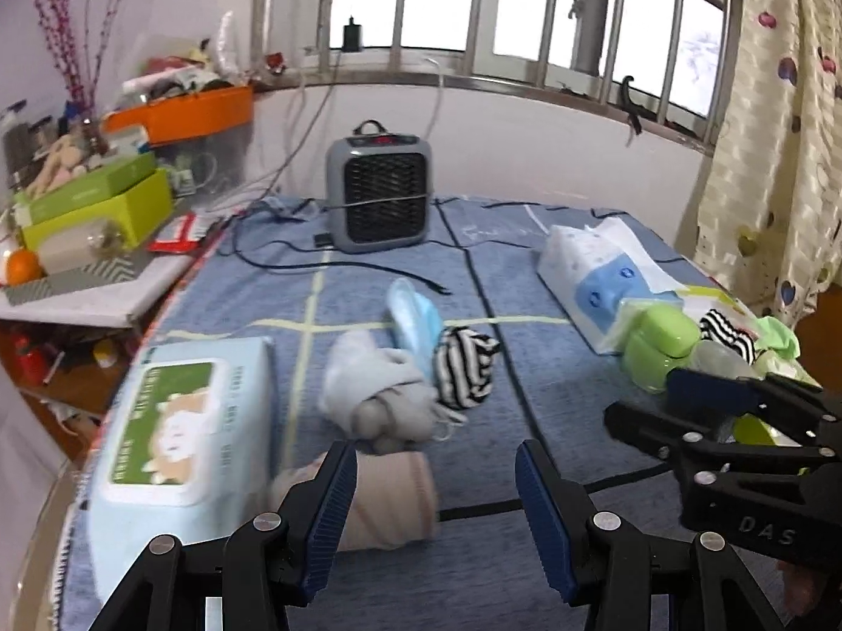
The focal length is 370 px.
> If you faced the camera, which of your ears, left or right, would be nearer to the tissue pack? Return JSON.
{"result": "left"}
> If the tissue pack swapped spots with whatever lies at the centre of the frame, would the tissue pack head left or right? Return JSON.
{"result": "left"}
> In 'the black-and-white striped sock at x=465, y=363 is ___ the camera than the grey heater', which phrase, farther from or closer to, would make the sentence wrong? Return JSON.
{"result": "farther from"}
